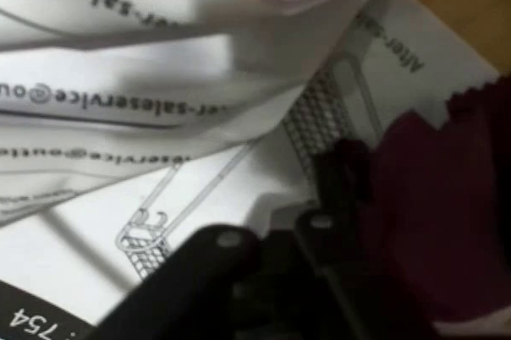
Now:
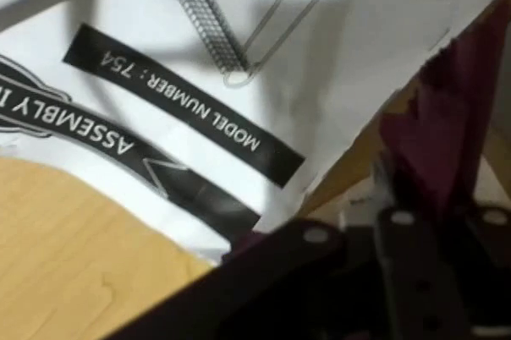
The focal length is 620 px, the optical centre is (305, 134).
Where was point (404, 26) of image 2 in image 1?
hidden
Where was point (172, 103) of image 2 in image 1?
out of view
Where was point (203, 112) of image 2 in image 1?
out of view
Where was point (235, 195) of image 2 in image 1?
out of view
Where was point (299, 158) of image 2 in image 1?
out of view
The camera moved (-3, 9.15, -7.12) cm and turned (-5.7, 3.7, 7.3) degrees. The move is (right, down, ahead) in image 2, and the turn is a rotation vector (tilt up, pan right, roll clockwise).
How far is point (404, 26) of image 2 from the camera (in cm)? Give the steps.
Same point in image 1: hidden, so can't triangulate
Depth ≈ 26.8 cm
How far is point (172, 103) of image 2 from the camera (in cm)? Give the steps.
Same point in image 1: out of view, so can't triangulate
Depth ≈ 28.1 cm
